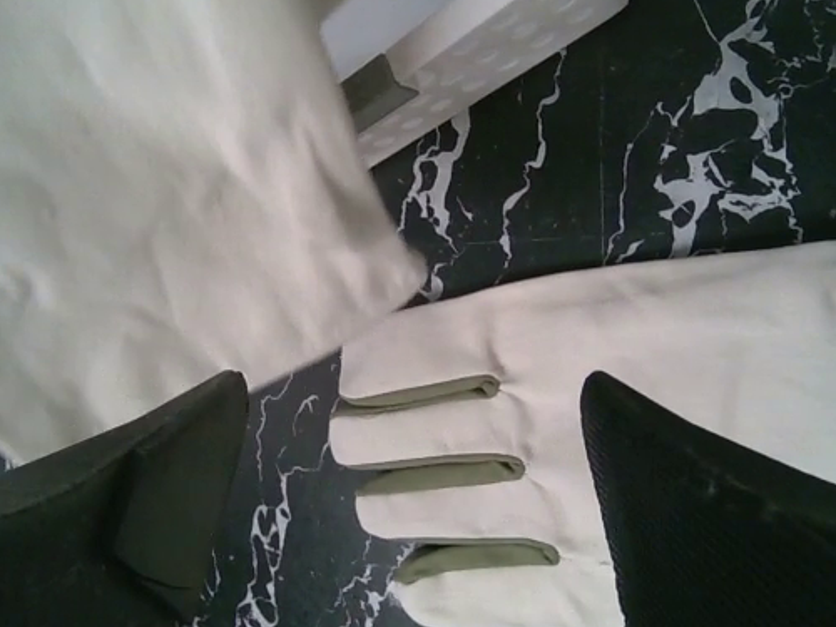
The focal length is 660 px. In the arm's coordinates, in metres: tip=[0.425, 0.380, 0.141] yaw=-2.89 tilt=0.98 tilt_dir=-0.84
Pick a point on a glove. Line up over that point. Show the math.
Glove: at (810, 351)
Going straight down, the gripper lands at: (584, 345)
Gap right in the image ≈ 0.071 m
Gap up in the image ≈ 0.003 m
Image right, in the arm's axes = (cos(yaw), sin(yaw)) = (cos(-2.89), sin(-2.89)) = (-0.969, -0.249)
Image up, in the arm's axes = (-sin(yaw), cos(yaw)) = (0.249, -0.969)
Move = gap right × image right + gap up × image up = 0.071 × (-0.969, -0.249) + 0.003 × (0.249, -0.969) = (-0.068, -0.021) m
Goal = tip + move = (0.425, 0.380) + (-0.068, -0.021) = (0.357, 0.359) m
Length of the move = √((-0.068)² + (-0.021)²) = 0.071 m
Already lined up (within 0.02 m)? 0.071 ≥ 0.02, so no
